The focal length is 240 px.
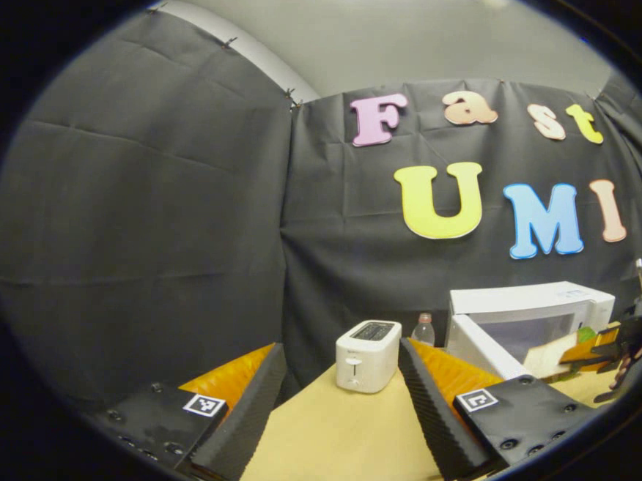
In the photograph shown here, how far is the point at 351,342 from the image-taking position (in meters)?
0.515

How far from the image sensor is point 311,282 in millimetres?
967

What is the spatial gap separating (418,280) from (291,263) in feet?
1.744

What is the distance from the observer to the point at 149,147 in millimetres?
530

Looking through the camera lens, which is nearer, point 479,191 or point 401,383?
point 401,383

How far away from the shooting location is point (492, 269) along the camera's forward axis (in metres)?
0.672

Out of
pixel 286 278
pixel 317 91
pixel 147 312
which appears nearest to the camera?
pixel 147 312

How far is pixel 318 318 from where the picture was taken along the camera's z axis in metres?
0.945

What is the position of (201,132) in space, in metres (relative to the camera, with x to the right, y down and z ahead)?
(-0.449, -0.446, 0.694)

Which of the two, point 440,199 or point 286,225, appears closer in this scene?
point 440,199

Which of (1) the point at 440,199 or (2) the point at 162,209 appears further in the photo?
(1) the point at 440,199

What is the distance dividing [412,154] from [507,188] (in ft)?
1.428

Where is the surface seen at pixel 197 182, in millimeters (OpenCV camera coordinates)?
(-418, -218, 689)

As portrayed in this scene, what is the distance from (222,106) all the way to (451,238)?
1.092 meters

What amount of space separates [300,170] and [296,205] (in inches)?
8.18

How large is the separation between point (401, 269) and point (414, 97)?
3.239 feet

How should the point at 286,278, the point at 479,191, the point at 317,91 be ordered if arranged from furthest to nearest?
the point at 317,91, the point at 286,278, the point at 479,191

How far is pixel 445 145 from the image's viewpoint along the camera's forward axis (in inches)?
32.25

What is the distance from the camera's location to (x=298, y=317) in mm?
976

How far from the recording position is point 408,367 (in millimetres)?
110

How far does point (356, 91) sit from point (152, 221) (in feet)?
4.170

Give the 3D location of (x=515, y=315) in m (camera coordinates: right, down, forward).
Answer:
(0.404, 0.184, 0.341)

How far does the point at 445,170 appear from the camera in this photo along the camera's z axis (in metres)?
0.803
